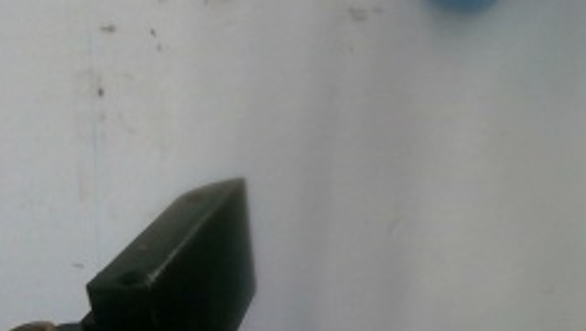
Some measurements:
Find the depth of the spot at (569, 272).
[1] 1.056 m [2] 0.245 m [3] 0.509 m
2
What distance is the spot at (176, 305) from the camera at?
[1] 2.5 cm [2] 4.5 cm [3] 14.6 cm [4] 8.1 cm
4
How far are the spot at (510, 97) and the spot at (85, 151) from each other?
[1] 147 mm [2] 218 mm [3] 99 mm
2
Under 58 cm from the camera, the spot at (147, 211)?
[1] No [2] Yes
2
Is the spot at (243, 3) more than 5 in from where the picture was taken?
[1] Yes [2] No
1
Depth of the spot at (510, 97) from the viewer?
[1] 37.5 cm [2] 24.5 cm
2
